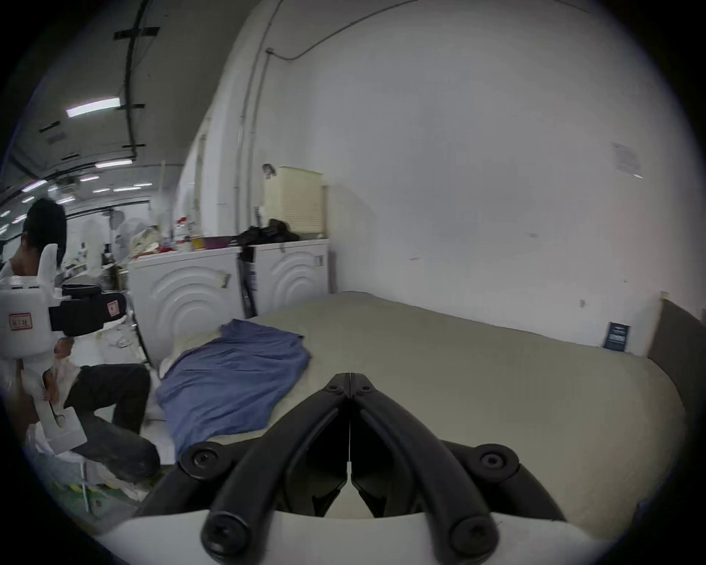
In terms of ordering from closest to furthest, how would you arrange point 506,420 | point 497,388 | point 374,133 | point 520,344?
point 506,420 → point 497,388 → point 520,344 → point 374,133

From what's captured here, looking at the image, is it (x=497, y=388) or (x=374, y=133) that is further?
(x=374, y=133)

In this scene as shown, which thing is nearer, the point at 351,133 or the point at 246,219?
the point at 351,133

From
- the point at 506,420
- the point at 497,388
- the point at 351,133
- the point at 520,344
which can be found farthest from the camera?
the point at 351,133

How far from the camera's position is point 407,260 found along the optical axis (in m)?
1.221

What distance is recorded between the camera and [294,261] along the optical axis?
4.024ft

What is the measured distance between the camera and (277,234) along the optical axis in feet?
3.686

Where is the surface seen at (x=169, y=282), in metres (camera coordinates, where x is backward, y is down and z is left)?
(-0.689, -0.001, 0.810)

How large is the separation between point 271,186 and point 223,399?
128.1 cm

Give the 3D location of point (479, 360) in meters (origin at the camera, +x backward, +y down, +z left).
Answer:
(-0.606, 0.269, -0.438)

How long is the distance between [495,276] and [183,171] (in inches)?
177.56

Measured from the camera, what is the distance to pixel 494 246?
2.903ft

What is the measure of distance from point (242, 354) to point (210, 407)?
251 millimetres

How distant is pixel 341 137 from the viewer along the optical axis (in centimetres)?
133.8

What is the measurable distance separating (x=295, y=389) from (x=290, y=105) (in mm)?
2512

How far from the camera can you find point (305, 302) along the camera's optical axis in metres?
1.160

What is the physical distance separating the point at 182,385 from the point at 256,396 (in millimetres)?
252

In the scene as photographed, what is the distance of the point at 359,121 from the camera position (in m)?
1.208

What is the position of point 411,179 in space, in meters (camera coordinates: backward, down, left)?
(-1.095, -0.605, -0.341)

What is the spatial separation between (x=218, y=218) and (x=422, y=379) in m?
1.924

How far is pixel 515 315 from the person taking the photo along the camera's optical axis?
0.853 m

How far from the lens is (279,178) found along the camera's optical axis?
46.51 inches

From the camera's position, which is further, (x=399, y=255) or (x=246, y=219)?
(x=246, y=219)
